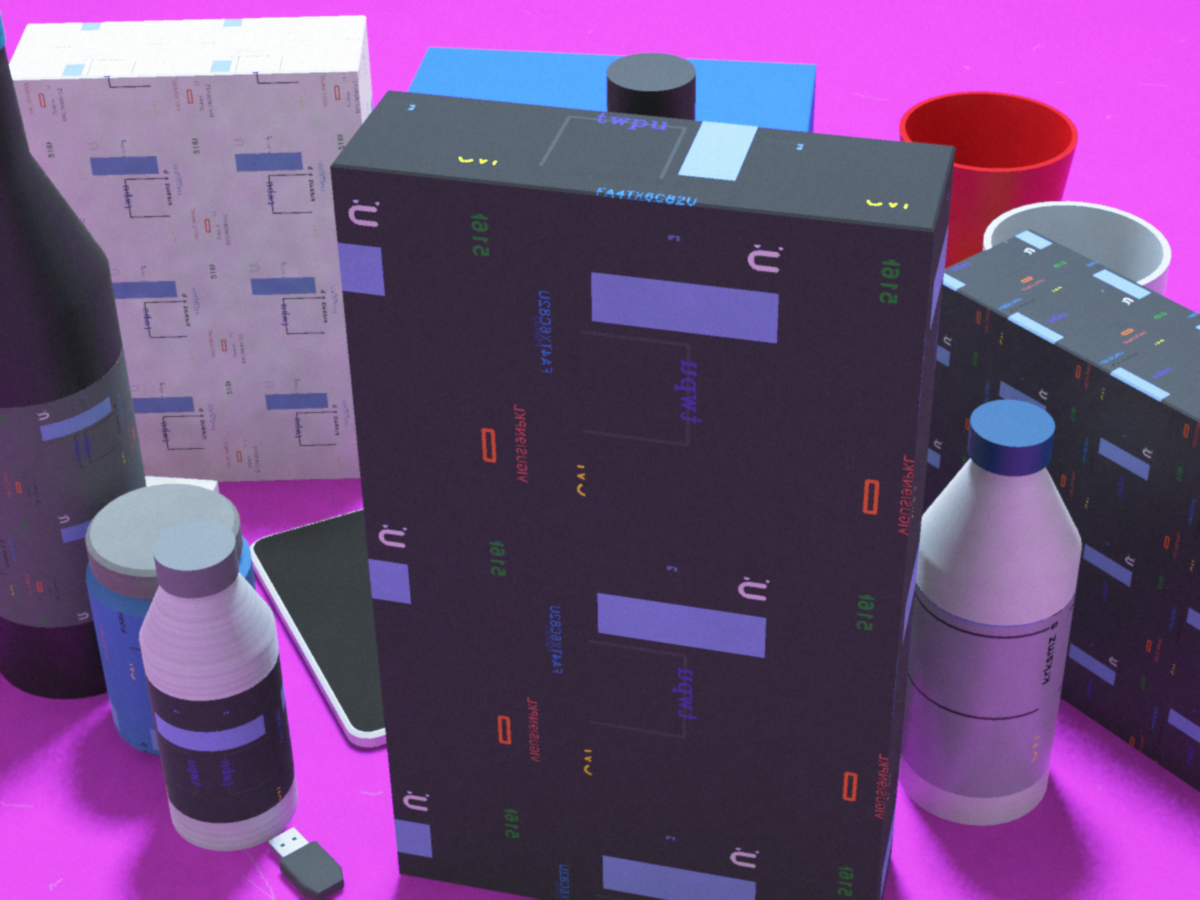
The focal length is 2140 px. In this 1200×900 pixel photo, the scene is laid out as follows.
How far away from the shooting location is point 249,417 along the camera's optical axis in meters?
1.018

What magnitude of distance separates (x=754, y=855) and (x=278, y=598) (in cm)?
28.1

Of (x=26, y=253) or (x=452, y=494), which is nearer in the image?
(x=452, y=494)

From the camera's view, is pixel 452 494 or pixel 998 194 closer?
pixel 452 494

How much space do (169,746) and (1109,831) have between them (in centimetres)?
36.7

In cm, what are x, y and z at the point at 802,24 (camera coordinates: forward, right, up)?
(146.8, 13.9, 29.2)

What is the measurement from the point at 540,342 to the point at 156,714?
0.247 meters

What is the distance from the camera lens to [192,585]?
77.5 centimetres

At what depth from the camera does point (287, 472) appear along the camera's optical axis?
1037 millimetres

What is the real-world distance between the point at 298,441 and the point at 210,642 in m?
0.253

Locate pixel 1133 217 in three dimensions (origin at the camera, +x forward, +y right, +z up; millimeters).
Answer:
(1011, 252, 110)

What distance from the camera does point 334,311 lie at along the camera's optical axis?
3.233 feet

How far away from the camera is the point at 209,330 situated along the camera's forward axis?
0.989 meters

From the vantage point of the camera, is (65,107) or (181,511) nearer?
(181,511)

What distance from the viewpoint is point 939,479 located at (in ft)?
2.993

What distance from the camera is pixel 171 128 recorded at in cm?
93.0

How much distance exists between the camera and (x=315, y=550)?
3.219 feet
